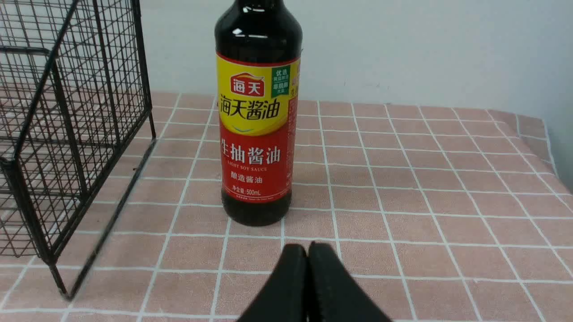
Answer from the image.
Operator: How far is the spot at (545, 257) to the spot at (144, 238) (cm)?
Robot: Straight line: 36.0cm.
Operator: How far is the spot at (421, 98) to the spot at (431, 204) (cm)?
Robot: Straight line: 25.3cm.
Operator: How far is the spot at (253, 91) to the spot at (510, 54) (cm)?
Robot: Straight line: 47.0cm.
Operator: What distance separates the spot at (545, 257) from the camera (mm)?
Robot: I'd estimate 368mm.
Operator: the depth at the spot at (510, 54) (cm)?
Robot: It's roughly 58.6cm from the lens.
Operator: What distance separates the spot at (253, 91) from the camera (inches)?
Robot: Depth: 11.0in.
